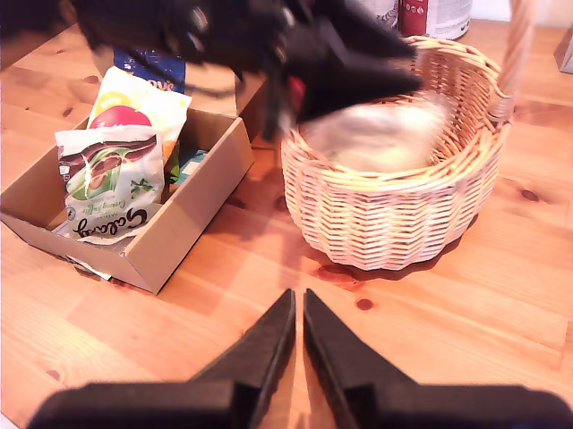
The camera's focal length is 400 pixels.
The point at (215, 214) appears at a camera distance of 17.7 inches.
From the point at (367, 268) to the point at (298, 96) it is 6.7 inches.
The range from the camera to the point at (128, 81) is 18.9 inches.
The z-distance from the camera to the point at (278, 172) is 18.9 inches.
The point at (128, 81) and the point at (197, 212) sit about 7.7 inches from each other.
